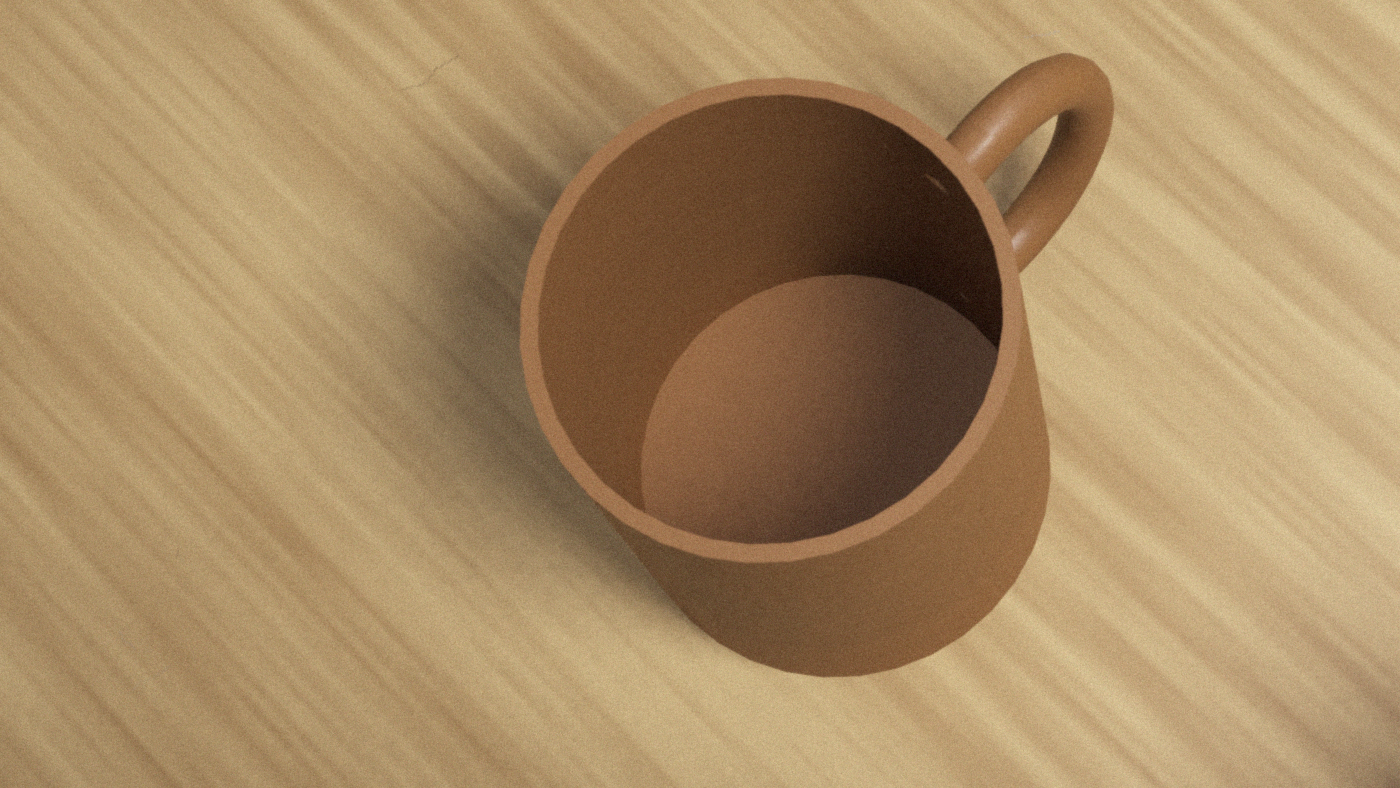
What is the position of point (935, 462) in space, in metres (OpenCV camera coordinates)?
(0.045, 0.013, 0.591)

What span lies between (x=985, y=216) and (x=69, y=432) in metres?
0.22

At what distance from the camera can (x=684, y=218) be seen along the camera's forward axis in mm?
552

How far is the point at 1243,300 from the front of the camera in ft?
1.95

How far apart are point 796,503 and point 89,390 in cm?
14.8

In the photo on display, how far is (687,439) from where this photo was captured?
1.969ft

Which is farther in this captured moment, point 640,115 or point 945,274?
point 640,115

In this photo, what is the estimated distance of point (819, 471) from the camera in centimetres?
59.4

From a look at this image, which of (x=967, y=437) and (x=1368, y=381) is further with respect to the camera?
(x=1368, y=381)

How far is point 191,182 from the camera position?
63.5 centimetres

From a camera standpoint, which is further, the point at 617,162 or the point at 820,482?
the point at 820,482

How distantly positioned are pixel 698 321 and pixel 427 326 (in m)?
0.06

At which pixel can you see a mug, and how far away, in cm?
(811,356), 60.1 cm

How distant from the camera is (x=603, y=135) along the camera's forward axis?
0.62 metres

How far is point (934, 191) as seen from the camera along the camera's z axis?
0.53m

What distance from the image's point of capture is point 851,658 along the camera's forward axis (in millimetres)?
569

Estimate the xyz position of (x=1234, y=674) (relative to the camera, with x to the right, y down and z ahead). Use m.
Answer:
(0.100, 0.052, 0.576)

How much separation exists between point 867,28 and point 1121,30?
0.167 ft
